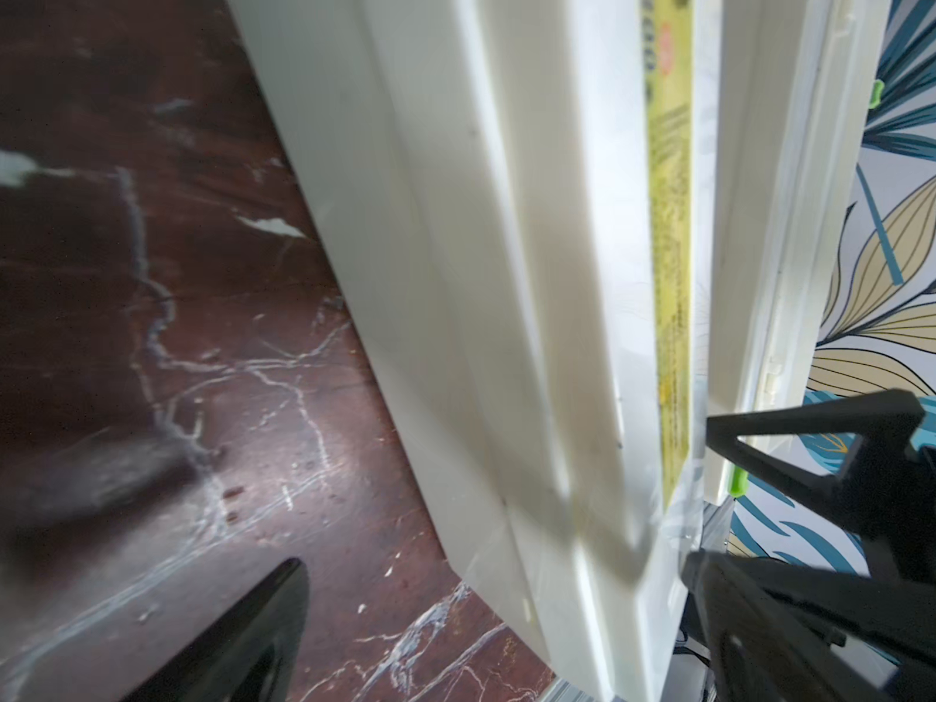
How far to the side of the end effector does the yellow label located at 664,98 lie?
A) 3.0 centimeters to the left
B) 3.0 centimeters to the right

B)

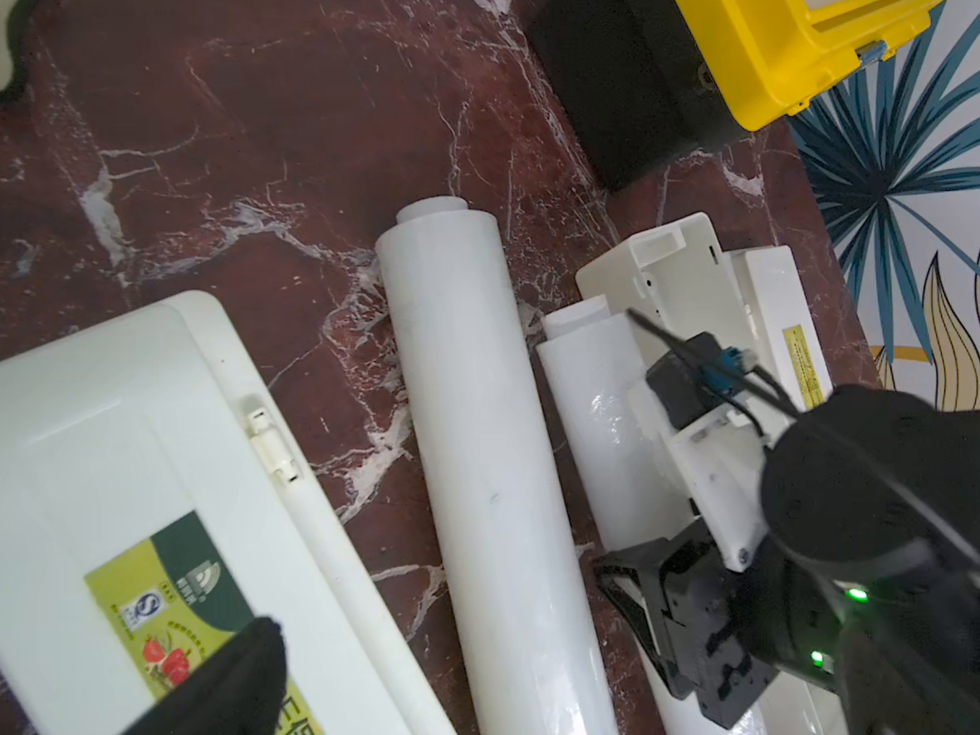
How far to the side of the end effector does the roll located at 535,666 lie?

1.0 centimeters to the left

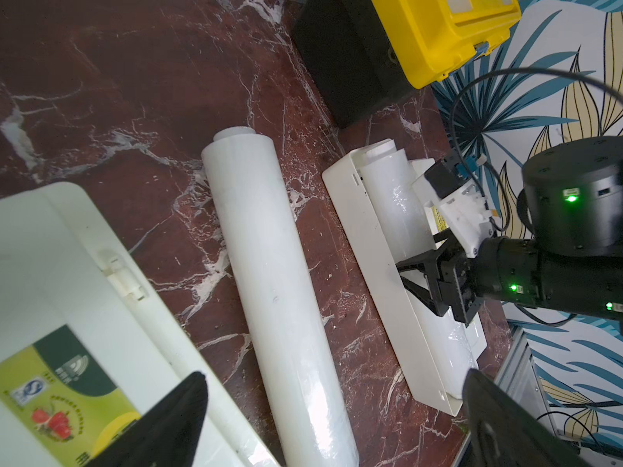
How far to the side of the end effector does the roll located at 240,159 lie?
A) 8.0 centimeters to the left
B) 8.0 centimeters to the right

A)

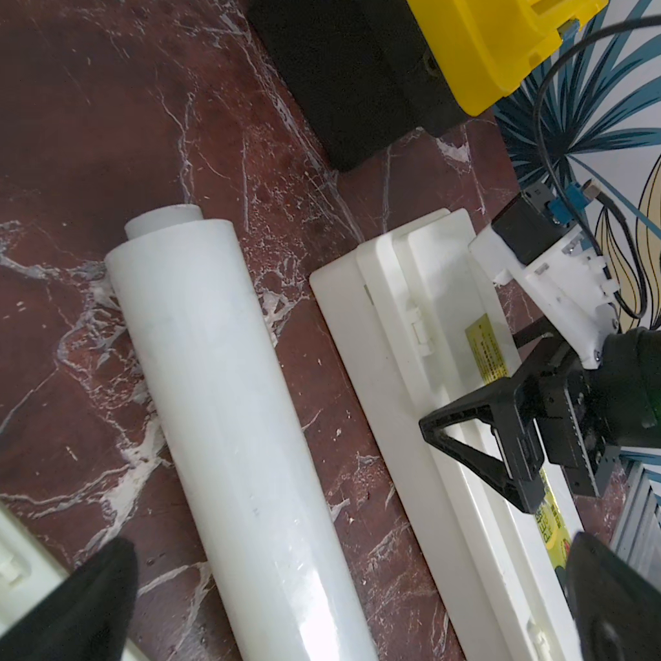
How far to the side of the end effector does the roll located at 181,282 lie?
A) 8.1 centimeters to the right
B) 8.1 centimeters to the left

B)

